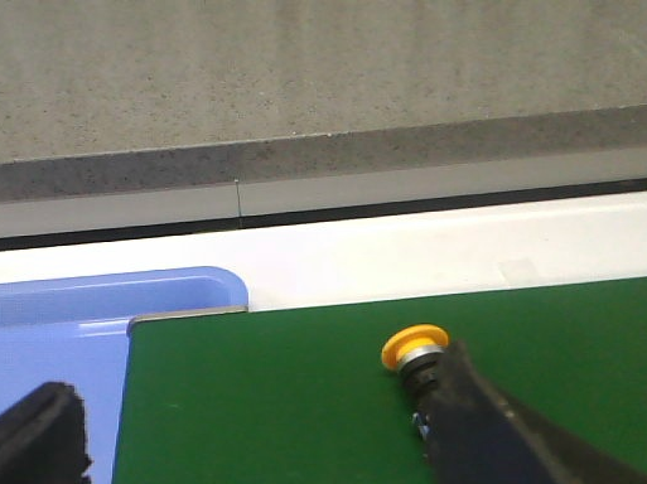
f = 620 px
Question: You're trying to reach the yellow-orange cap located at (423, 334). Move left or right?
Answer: Right, as far as I can tell.

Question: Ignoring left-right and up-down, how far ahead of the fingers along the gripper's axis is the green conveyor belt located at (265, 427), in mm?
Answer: 191 mm from the fingertips.

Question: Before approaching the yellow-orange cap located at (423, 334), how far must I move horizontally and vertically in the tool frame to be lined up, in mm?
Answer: The in-plane displacement from the gripper axis to the yellow-orange cap located at (423, 334) amounts to 96 mm to the right and 79 mm down.

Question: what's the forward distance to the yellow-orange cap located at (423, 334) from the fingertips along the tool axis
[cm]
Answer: Roughly 21.4 cm.

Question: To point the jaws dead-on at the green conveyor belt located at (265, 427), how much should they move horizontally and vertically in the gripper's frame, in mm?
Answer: Move 8 mm to the right and 123 mm down.

